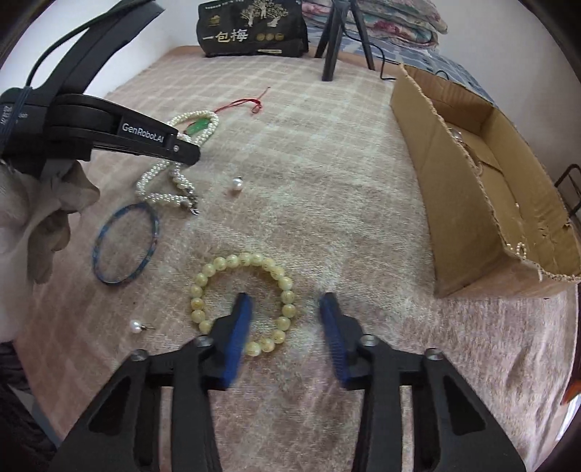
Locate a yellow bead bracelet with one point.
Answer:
(287, 297)

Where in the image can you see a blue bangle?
[125,243]

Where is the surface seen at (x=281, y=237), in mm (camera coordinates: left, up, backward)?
(3, 2, -137)

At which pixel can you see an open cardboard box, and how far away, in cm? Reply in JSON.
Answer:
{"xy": [429, 153], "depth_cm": 13.2}

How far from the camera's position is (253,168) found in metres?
0.17

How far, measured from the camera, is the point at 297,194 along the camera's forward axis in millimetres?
152

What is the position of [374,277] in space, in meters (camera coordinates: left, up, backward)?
(-0.053, -0.021, -0.124)

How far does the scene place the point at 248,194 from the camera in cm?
15.3

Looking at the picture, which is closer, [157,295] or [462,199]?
[462,199]

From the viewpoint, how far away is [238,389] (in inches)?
3.84

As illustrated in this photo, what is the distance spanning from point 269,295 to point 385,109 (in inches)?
9.81

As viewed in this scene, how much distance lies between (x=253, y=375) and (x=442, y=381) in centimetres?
8.9

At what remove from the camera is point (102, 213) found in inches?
5.99

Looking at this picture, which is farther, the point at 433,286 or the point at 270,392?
the point at 433,286

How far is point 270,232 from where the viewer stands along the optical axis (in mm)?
139

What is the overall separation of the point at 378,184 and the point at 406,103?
107 millimetres

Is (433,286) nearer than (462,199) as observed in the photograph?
No

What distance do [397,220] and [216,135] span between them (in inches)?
6.83

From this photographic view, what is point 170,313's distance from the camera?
0.380 feet

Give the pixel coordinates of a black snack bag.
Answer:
[251, 31]

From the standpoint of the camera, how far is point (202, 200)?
0.15 metres
